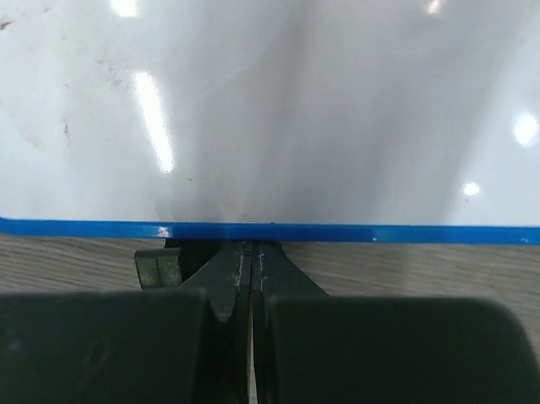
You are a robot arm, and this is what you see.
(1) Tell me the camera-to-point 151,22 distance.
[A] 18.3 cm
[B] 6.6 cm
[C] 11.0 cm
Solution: [C]
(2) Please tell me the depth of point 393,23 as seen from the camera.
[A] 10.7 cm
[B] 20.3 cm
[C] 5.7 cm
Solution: [A]
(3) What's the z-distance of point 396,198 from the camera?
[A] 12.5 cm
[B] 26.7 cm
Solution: [A]
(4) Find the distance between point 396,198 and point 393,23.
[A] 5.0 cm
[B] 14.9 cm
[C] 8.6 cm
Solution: [A]
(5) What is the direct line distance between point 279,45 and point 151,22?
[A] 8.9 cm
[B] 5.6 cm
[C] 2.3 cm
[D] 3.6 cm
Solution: [D]
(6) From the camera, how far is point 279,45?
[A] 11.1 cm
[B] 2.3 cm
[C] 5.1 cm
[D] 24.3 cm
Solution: [A]
